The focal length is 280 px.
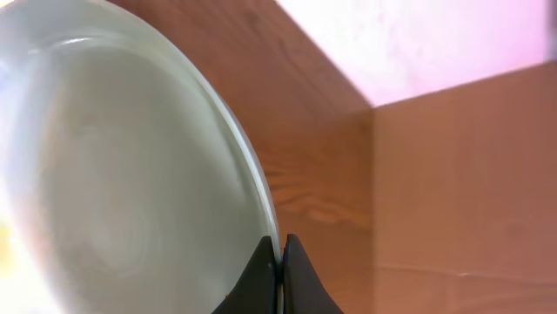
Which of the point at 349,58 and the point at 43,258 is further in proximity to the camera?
the point at 349,58

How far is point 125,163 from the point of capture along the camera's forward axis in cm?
12.0

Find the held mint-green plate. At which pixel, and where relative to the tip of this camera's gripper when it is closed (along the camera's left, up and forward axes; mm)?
[114, 174], offset (70, 27, 27)

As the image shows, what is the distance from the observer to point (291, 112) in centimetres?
48.7

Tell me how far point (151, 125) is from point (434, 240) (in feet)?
2.048

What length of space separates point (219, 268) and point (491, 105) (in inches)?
27.54

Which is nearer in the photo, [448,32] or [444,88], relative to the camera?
[448,32]

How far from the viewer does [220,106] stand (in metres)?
0.103

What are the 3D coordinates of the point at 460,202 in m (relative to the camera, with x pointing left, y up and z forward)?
(-0.376, -0.095, 0.570)

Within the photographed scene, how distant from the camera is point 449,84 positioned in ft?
2.190

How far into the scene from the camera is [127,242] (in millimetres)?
126

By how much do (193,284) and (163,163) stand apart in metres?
0.052

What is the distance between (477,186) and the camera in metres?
0.561

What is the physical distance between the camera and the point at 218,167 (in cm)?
10.9

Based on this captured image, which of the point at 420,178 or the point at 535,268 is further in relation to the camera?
the point at 420,178

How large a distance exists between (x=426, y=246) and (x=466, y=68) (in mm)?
395

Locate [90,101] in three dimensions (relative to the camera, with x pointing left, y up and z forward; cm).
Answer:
(7.8, 2.3, 11.9)

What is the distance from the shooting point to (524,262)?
0.482 meters
